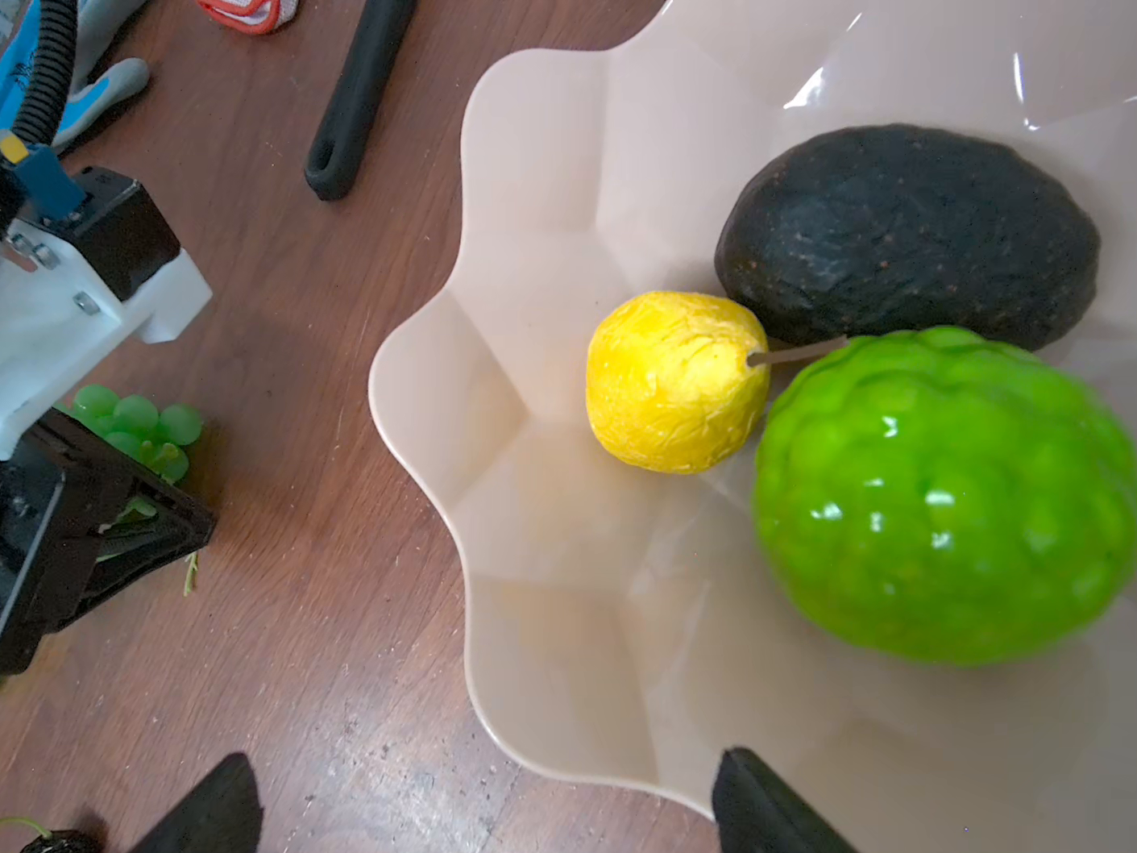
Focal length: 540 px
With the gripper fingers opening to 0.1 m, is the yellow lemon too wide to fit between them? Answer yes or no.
no
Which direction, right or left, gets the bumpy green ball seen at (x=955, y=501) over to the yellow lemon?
left
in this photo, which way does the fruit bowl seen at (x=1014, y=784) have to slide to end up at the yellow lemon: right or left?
left
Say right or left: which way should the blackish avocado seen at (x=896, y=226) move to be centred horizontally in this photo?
left
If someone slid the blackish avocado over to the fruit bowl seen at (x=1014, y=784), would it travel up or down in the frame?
down
